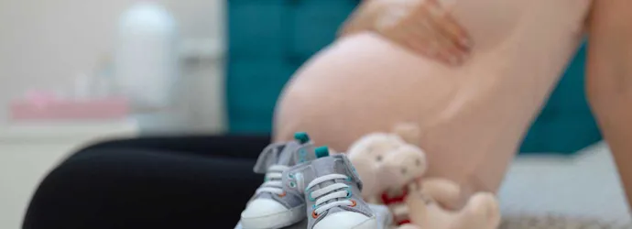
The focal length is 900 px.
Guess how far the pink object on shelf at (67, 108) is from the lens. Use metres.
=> Looks like 1.829 m.
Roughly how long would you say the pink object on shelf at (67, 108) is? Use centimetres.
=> 24.0 cm end to end.
